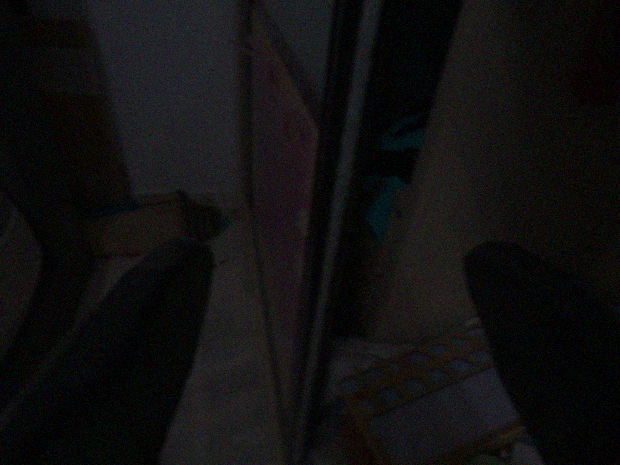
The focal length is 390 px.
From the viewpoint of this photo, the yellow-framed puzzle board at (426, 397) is 517 mm away.
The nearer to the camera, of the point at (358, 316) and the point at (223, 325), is the point at (358, 316).
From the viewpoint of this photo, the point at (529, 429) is 77 mm away.
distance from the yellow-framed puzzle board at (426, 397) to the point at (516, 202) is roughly 283 mm
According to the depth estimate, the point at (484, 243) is 98 mm from the camera.
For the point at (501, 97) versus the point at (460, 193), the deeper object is the point at (460, 193).
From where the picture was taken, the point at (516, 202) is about 512 mm away.
